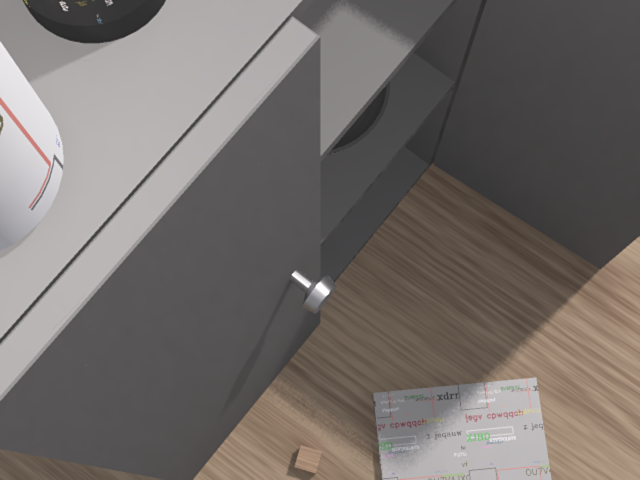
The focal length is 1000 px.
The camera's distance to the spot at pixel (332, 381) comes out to 98 cm.
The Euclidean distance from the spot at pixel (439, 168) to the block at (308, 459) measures 32 cm.
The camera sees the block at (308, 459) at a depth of 94 cm.
